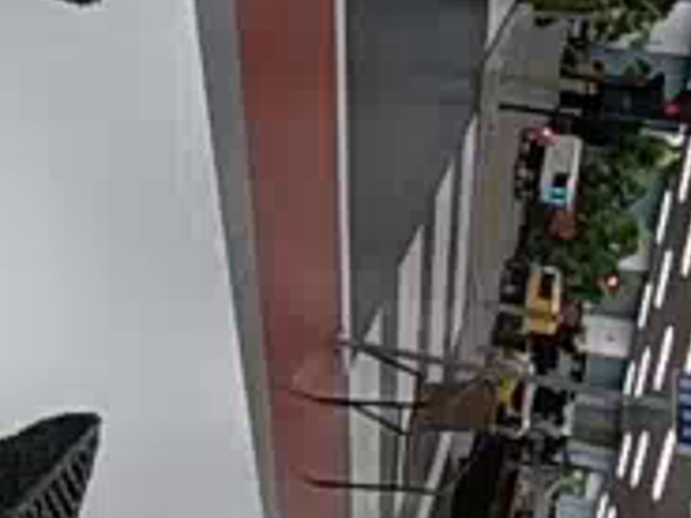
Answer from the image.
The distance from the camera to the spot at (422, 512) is 642 cm.
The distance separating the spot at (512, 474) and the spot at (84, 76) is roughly 836 cm.
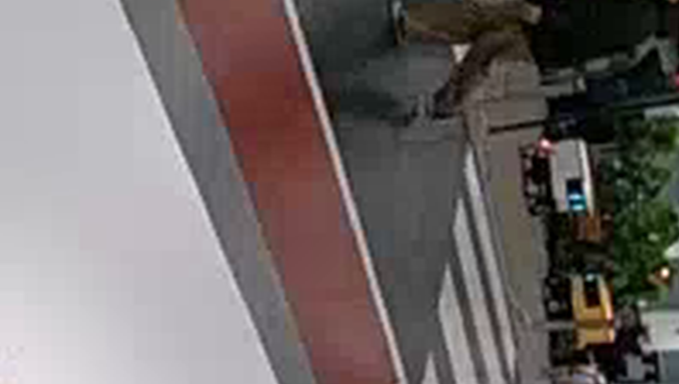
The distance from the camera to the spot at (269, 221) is 270 cm.
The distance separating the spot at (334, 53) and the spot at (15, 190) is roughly 322 cm.
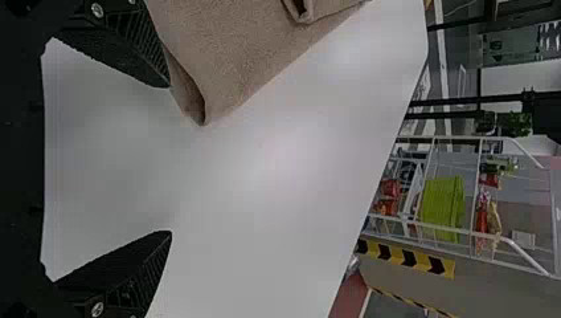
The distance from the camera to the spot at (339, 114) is 50 cm.
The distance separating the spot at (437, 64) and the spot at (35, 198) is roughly 590 cm.
